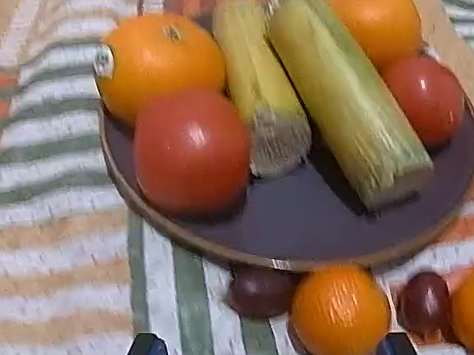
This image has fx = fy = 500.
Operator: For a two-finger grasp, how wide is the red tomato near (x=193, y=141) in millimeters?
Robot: 45
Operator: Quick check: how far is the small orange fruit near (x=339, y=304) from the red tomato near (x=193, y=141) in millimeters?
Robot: 79
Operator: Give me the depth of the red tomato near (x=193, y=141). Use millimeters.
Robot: 184
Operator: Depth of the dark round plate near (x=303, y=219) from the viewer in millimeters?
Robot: 221
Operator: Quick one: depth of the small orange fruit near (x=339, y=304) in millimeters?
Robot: 170
